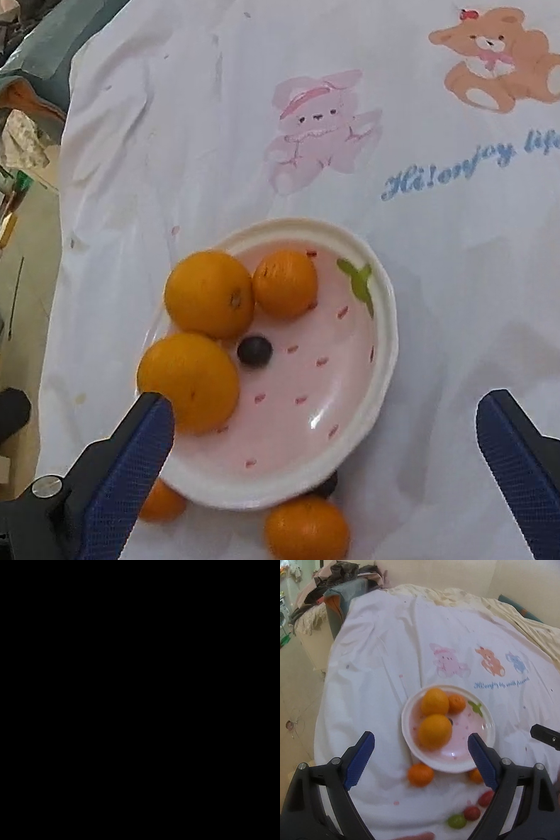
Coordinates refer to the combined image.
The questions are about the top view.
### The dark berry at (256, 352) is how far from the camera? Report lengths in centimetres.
27.8 cm

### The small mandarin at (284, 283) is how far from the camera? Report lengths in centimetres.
27.3 cm

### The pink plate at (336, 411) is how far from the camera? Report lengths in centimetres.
24.0 cm

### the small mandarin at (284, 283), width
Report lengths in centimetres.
4.3 cm

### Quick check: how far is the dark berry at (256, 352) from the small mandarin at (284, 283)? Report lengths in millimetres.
49 mm

